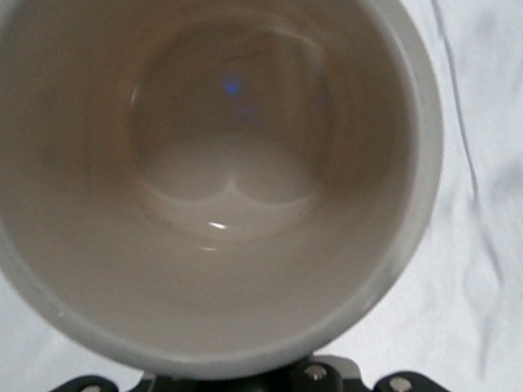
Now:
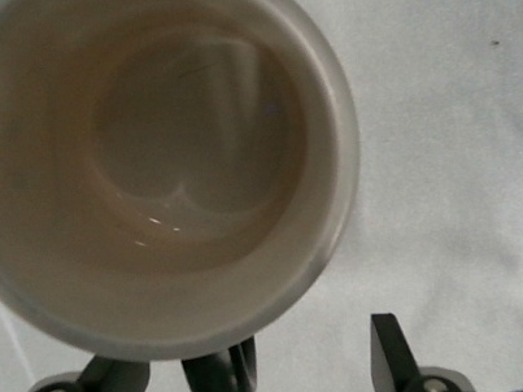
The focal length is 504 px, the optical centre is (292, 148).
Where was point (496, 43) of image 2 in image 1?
out of view
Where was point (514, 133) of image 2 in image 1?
out of view
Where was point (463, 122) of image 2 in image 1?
out of view
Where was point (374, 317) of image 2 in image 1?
on the gripper
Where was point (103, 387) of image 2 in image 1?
on the gripper
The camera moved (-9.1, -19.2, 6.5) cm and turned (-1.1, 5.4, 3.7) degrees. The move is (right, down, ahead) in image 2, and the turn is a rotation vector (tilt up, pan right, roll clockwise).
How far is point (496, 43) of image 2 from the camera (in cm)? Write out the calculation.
Match in image 1: out of view, so can't triangulate
Depth by eye ≈ 20.3 cm
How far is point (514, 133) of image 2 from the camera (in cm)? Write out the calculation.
Match in image 1: out of view, so can't triangulate
Depth by eye ≈ 20.7 cm
